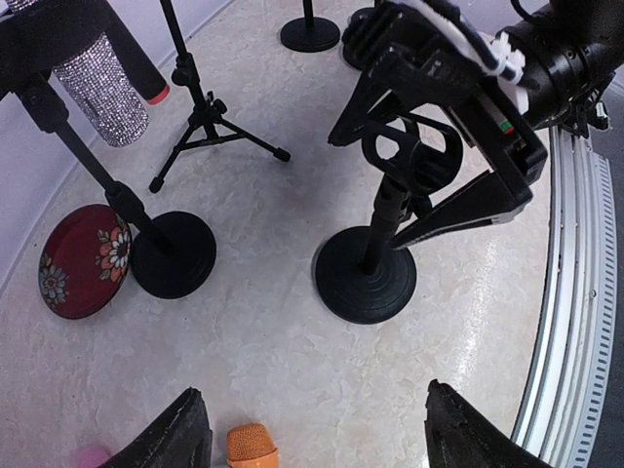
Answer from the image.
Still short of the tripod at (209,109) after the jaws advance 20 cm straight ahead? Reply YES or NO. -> YES
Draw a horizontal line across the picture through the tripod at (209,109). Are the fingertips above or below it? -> The fingertips appear below the tripod at (209,109) in the picture.
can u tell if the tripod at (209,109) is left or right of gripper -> Confirmed: left.
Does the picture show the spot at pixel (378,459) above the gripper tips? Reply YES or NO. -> NO.
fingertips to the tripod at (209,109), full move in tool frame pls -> You'd move 12.9 cm to the left, 5.2 cm up and 36.5 cm forward.
